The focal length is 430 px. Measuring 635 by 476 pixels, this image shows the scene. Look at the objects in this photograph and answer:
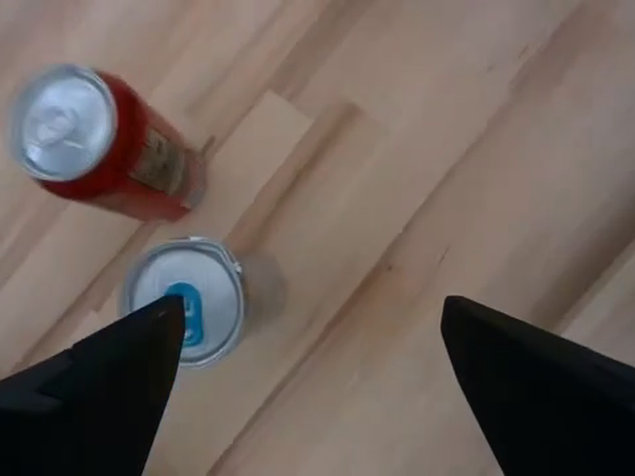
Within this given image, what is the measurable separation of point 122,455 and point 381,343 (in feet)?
0.763

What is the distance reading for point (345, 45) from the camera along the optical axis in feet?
0.998

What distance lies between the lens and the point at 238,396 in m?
0.288

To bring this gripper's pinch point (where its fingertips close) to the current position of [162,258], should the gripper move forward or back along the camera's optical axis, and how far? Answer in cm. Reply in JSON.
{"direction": "forward", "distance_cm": 5.6}

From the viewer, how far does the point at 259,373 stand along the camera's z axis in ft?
0.948

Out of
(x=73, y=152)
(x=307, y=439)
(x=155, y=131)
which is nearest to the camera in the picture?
(x=73, y=152)

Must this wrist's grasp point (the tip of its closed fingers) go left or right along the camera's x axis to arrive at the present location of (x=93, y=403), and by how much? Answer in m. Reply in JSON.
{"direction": "left", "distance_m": 0.033}

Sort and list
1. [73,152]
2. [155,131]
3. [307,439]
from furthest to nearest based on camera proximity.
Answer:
[307,439] > [155,131] > [73,152]

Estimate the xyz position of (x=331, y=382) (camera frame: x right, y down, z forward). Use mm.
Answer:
(9, 97, 287)

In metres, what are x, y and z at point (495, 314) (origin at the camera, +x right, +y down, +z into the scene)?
(0.038, 0.017, 0.097)

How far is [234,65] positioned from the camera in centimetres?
30.6

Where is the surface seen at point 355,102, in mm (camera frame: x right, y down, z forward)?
(25, -94, 301)

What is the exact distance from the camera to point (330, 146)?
29.9cm

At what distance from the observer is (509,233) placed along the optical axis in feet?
0.956

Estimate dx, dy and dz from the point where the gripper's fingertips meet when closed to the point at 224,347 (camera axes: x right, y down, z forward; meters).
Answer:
(-0.036, 0.022, 0.052)

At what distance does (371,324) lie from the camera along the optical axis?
29.0 centimetres

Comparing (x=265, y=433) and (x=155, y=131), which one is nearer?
(x=155, y=131)

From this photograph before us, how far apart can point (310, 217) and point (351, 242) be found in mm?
33

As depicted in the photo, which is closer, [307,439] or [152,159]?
[152,159]

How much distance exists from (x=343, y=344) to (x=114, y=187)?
0.576 feet

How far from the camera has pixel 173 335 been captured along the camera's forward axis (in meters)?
0.096

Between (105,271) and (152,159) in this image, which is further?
(105,271)

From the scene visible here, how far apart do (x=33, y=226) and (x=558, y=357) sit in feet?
1.117

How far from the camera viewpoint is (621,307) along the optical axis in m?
0.242

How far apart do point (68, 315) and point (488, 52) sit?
0.348m

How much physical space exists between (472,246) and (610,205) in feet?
0.293

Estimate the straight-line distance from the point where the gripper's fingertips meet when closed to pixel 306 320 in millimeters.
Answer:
185
